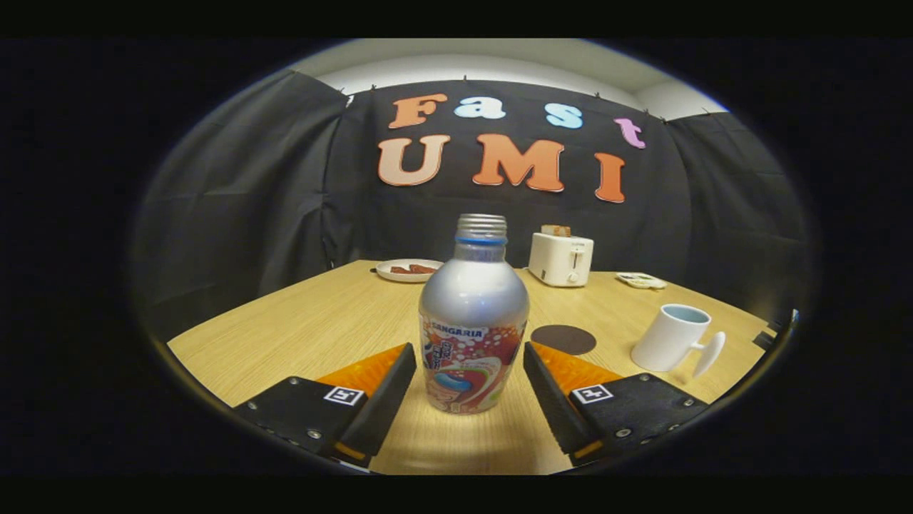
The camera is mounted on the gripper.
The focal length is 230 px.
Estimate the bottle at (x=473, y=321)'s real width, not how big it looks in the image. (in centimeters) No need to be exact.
Just about 6 centimeters.
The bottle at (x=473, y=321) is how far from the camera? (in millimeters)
115 millimeters.
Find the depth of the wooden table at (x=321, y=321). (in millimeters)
I'd say 287 millimeters.
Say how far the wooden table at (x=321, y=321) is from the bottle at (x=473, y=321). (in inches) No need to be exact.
About 11 inches apart.
